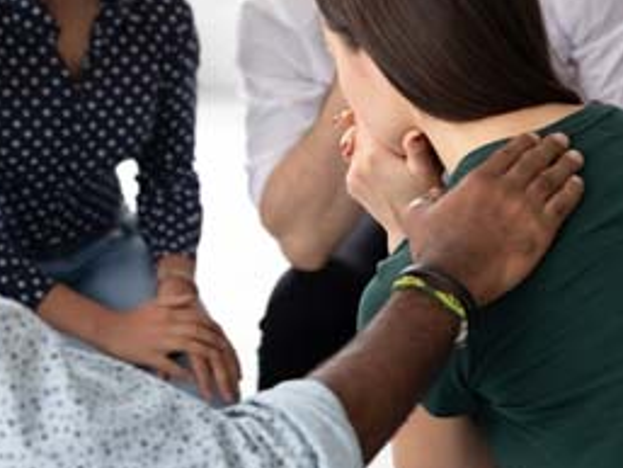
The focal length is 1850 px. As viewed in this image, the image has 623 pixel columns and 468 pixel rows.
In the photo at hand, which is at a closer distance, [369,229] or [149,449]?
[149,449]

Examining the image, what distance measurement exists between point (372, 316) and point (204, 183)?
401cm

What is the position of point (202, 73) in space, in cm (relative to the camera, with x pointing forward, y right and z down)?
(675, -40, -58)

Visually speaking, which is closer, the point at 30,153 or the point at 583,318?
the point at 583,318

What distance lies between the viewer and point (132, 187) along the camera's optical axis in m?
5.43

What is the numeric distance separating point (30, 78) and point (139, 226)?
14.0 inches

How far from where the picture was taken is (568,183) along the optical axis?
152 centimetres

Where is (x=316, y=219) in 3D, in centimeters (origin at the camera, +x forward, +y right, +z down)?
(276, 1, -2)

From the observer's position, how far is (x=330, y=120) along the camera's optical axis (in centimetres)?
278

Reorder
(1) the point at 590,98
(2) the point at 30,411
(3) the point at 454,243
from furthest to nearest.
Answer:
(1) the point at 590,98, (3) the point at 454,243, (2) the point at 30,411

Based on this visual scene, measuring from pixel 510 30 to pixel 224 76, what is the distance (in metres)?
5.18

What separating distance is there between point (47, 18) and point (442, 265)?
144 centimetres

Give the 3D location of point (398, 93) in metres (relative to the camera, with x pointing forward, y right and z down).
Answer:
(1.68, 0.08, -0.13)

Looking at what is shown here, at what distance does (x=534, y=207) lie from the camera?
1.51 metres

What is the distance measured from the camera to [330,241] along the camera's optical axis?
2.78 metres

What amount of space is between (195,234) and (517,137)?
4.80ft

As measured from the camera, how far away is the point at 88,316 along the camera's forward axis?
279cm

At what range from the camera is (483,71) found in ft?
5.31

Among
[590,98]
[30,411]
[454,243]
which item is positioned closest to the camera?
[30,411]

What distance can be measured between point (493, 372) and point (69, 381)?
443 millimetres

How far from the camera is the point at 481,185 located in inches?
60.1

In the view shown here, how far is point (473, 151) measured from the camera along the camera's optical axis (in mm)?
1630
